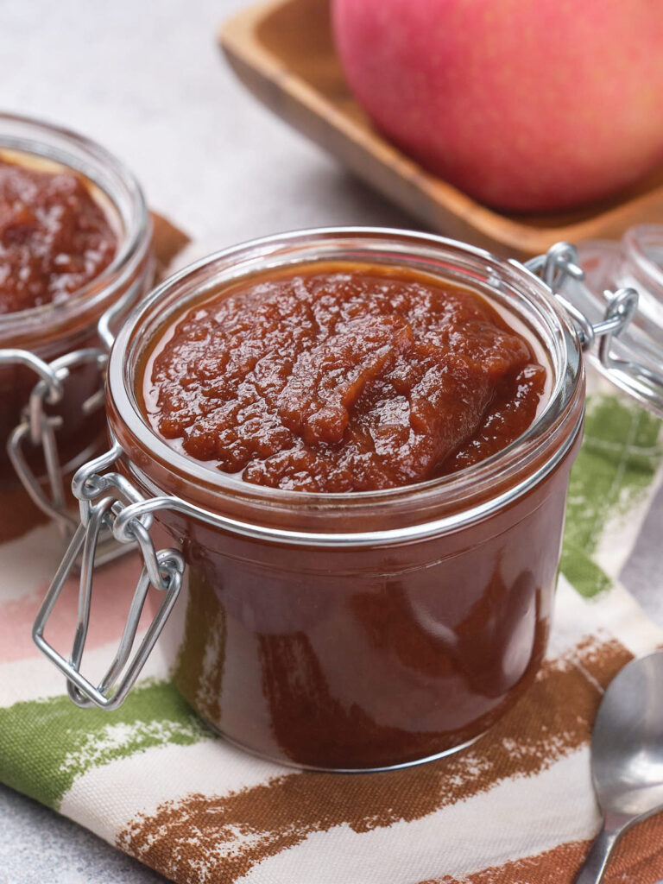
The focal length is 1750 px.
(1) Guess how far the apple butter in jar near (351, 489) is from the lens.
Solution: Somewhere near 0.330 m.
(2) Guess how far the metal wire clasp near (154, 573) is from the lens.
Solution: Somewhere near 0.331 m.
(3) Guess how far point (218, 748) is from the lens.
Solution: Somewhere near 0.372 m.
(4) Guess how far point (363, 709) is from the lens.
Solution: Somewhere near 0.350 m.
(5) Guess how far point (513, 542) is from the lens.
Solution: Somewhere near 0.342 m.
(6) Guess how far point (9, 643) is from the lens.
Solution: Somewhere near 0.393 m.
